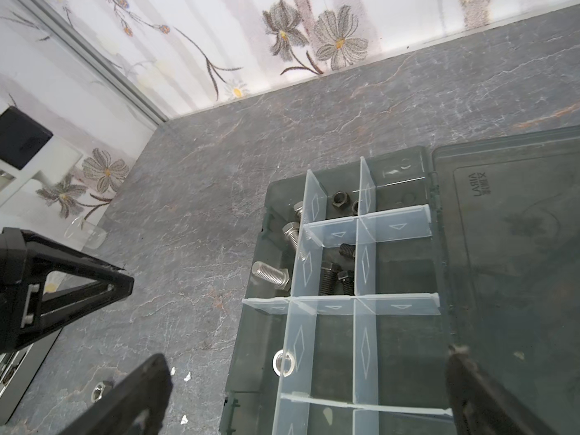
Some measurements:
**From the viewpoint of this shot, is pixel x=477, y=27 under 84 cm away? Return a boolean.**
True

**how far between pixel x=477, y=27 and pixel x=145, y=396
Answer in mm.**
I'd say 552 mm.

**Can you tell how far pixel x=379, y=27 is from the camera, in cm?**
Roughly 45.1 cm.

